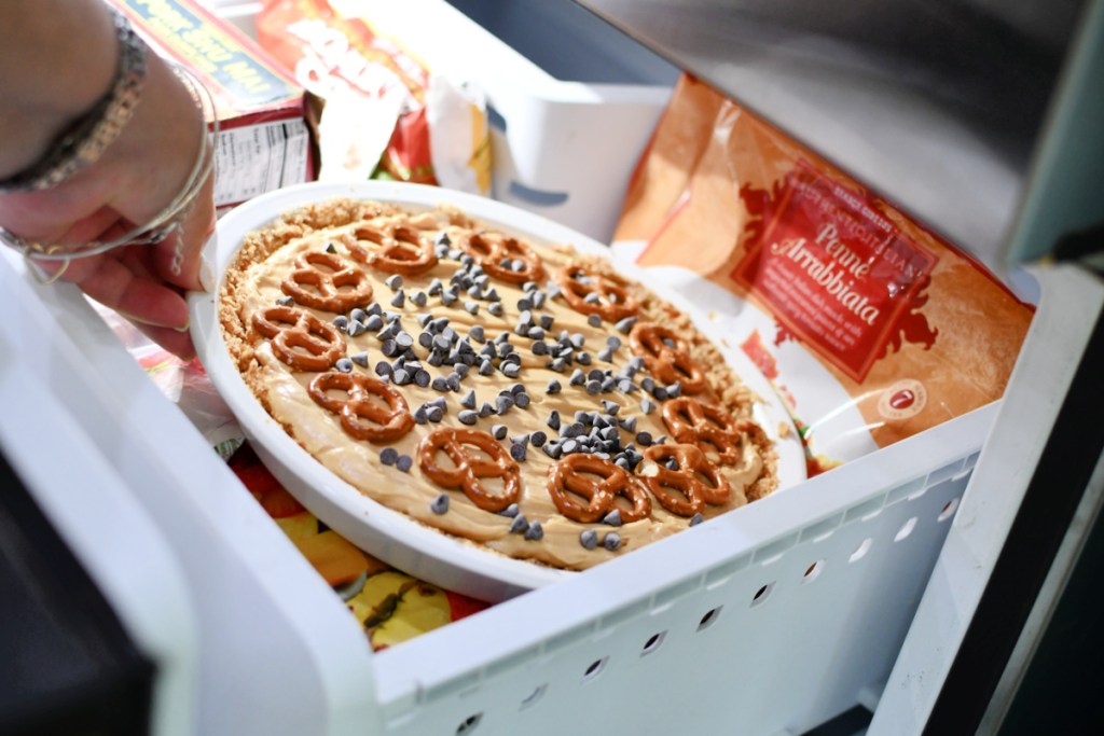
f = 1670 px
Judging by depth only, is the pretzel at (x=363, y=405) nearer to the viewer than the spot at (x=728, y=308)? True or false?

True

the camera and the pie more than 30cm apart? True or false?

True

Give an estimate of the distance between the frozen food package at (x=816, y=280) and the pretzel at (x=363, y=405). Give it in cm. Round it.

22

